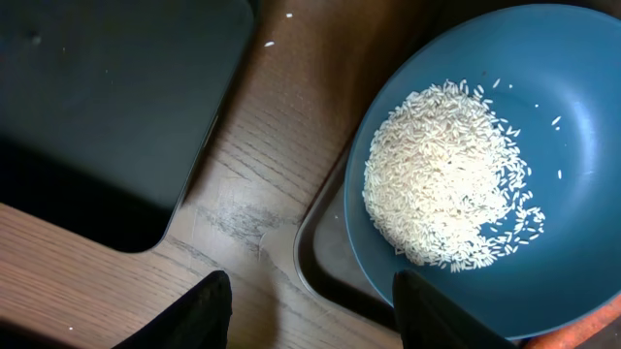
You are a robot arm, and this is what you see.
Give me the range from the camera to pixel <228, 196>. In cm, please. 23.3 cm
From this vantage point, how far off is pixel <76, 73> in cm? 20.9 cm
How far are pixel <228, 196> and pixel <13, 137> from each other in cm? 15.4 cm
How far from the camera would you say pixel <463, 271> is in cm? 24.0 cm
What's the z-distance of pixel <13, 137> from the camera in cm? 21.8 cm
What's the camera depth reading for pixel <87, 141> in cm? 22.0 cm
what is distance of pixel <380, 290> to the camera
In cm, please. 19.5 cm
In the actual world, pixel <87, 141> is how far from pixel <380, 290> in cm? 22.3 cm
